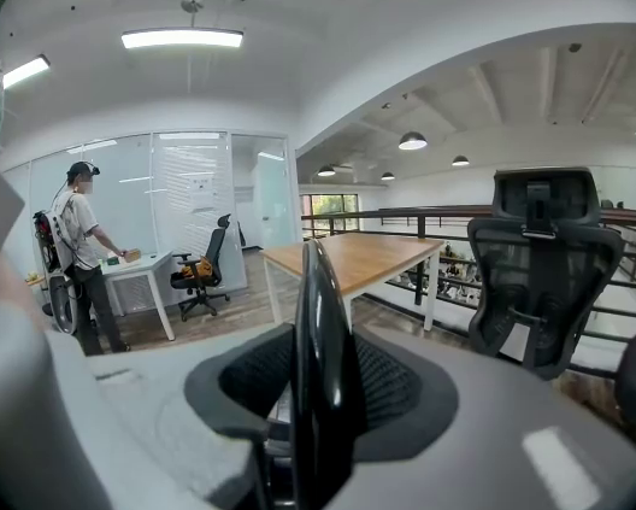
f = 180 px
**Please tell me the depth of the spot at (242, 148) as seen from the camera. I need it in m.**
Estimated at 2.91 m.

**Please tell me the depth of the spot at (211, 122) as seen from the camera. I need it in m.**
2.07 m, roughly.

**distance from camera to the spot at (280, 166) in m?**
It's 2.98 m away.

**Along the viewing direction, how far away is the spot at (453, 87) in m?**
I'd say 2.45 m.

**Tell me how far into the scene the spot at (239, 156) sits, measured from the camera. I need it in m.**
Estimated at 3.24 m.

